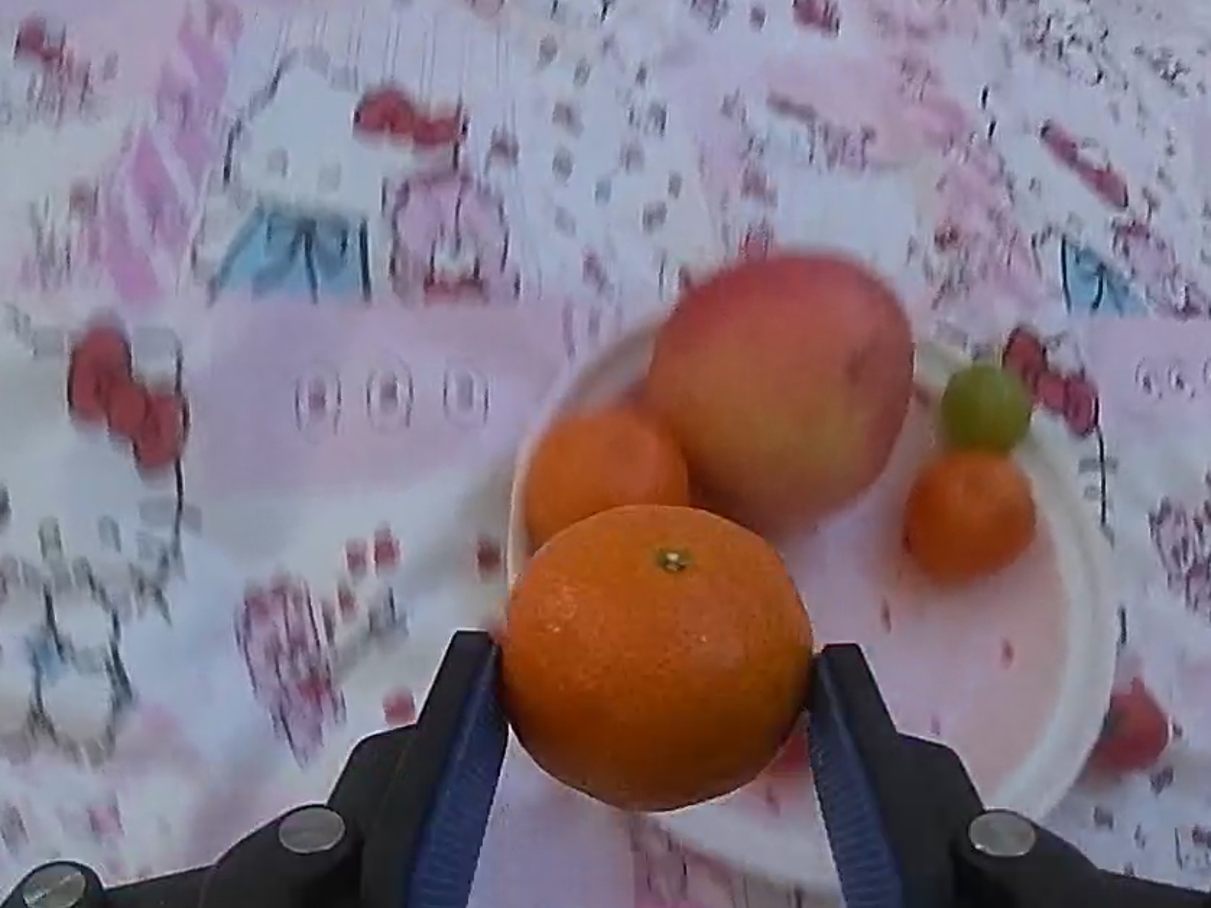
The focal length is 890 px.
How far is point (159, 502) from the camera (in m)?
0.225
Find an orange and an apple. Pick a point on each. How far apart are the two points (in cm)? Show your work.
Orange: pixel (659, 642), depth ≈ 10.4 cm
Apple: pixel (779, 375), depth ≈ 22.7 cm
Gap across the image ≈ 5.1 cm
Depth gap = 22.7 − 10.4 = 12.3 cm
Total distance = √(gap across the image² + depth gap²) = √(5.1² + 12.3²) = 13.3 cm
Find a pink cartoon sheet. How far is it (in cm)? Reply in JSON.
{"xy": [145, 349], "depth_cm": 22.8}
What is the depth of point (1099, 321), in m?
0.341
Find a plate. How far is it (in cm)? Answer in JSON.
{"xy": [996, 668], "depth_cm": 27.2}
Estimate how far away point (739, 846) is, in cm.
20.5
